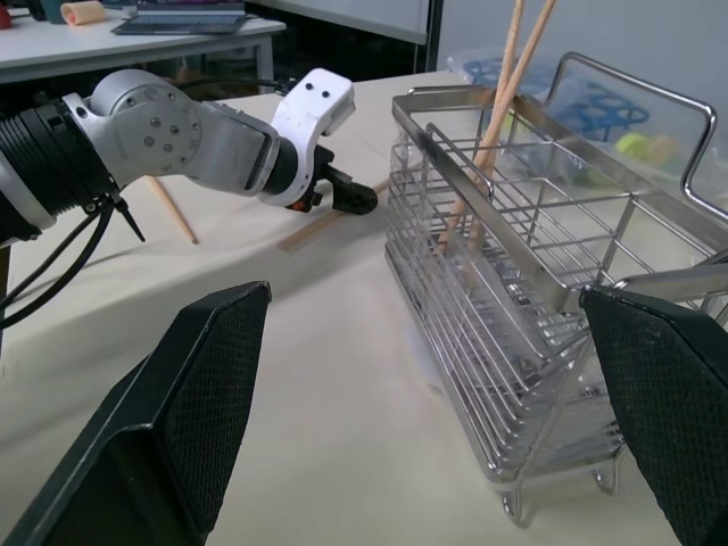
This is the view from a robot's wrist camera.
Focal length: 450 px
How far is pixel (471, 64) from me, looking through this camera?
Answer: 62.1 cm
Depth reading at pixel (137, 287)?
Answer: 35.6 cm
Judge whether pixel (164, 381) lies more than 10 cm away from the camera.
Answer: nope
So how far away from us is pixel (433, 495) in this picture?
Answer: 23.0 cm
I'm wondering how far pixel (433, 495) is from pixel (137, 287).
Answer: 27.0 cm
